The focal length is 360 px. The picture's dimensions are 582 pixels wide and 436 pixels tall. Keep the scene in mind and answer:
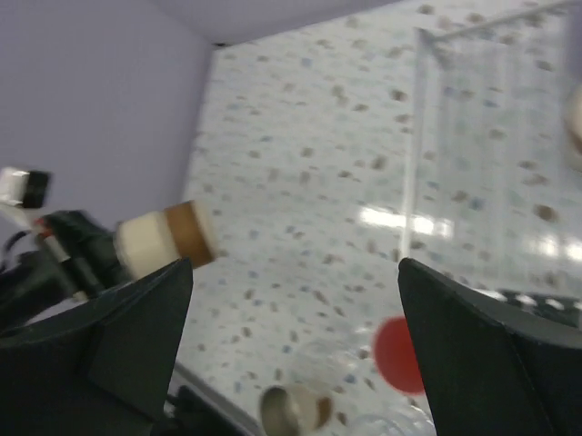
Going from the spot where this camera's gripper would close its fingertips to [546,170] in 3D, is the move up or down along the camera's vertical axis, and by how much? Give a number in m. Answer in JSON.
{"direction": "up", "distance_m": 0.077}

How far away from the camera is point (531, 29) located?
16.63 inches

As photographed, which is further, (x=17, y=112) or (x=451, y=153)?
(x=17, y=112)

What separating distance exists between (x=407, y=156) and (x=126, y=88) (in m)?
0.587

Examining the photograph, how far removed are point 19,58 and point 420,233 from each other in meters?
0.706

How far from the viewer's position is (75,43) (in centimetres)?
65.2

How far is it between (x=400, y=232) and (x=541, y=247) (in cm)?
16.3

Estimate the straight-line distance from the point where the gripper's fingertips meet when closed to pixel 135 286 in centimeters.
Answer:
6.3

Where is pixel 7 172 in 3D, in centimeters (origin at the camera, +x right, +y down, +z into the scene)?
(-28.6, -5.1, 34.7)

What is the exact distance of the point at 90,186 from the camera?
71.1cm

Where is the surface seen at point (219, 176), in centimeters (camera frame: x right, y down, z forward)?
(-16.5, -9.9, 75.4)

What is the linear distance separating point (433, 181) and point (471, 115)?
0.307ft

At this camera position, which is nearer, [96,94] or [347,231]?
[347,231]

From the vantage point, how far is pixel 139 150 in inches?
30.45

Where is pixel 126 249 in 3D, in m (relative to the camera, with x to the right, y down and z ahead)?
(-0.153, 0.023, 0.318)

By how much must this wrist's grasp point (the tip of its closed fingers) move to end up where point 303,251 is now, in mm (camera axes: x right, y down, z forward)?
(10, 27, 439)

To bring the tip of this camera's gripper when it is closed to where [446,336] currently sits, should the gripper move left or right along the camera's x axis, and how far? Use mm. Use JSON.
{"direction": "right", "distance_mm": 43}

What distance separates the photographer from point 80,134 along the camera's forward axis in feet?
2.235

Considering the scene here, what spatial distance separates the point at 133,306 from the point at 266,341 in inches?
21.30

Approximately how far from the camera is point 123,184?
75.8 cm

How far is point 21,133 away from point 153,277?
679mm

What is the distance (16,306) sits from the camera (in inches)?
14.06

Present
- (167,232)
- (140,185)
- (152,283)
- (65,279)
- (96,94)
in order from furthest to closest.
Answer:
(140,185)
(96,94)
(65,279)
(167,232)
(152,283)

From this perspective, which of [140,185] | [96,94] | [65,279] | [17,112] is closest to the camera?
[65,279]

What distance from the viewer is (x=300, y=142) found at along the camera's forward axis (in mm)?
626

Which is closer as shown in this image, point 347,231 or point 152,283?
point 152,283

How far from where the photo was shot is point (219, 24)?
0.763 metres
